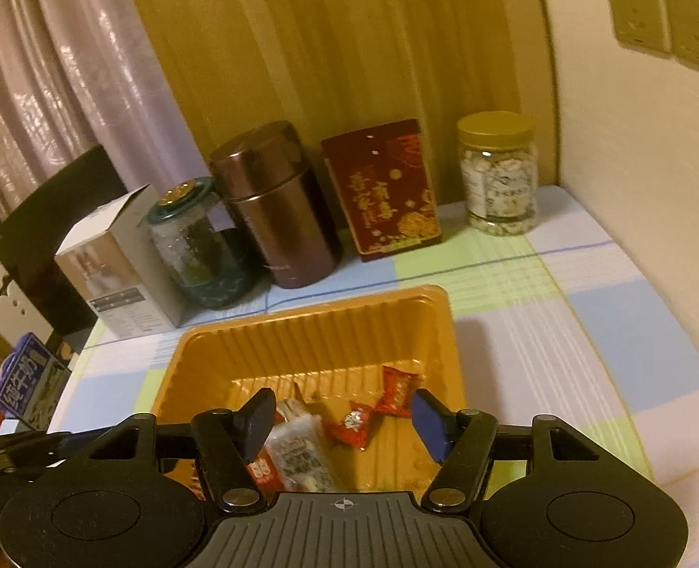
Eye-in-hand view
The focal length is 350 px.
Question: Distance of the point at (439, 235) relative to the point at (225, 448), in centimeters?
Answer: 39.4

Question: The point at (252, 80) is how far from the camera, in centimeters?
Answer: 37.4

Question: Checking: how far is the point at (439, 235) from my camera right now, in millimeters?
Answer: 425

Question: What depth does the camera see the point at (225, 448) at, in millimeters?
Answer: 71

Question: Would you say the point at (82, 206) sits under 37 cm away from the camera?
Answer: nope

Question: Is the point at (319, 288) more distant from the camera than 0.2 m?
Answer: yep

